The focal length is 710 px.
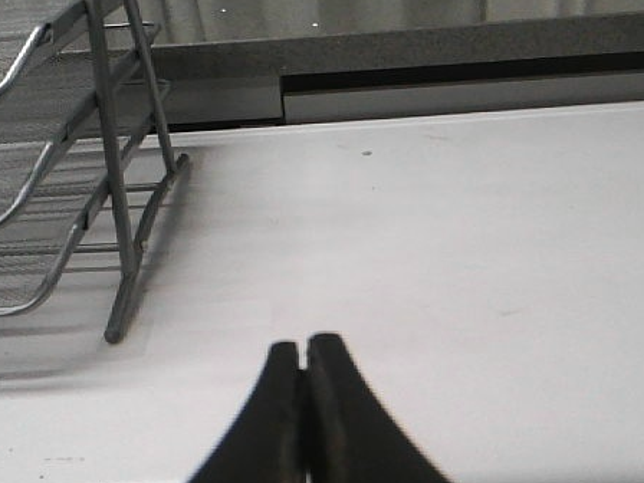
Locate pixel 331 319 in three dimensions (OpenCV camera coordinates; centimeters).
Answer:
(0.6, 4.9, 44.9)

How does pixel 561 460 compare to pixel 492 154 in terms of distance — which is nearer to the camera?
pixel 561 460

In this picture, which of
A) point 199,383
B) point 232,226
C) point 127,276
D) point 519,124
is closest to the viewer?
point 199,383

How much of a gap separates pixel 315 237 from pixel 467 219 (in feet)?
0.391

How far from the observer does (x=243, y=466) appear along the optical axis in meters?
0.077

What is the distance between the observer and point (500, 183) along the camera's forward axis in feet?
1.980

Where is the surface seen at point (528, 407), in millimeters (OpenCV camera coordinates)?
(106, 85, 375)

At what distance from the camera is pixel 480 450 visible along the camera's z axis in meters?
0.353

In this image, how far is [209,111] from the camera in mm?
741

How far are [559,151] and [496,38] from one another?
0.137 meters

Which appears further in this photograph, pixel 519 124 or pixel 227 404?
pixel 519 124

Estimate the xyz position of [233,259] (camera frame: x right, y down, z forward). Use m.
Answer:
(-0.065, 0.013, 0.520)

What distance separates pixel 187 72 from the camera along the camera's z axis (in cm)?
71.6

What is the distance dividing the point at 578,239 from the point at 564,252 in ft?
0.075

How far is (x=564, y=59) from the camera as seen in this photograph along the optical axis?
28.75 inches

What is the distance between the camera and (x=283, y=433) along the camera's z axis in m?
0.084

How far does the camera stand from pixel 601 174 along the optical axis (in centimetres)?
60.7

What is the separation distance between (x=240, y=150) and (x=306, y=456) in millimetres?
620

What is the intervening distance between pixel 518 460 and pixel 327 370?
27.7 centimetres

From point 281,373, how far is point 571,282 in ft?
1.334

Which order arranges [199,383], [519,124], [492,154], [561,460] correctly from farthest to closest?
1. [519,124]
2. [492,154]
3. [199,383]
4. [561,460]

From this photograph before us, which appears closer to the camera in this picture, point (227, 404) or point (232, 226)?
point (227, 404)

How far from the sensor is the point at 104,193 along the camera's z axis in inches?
17.93
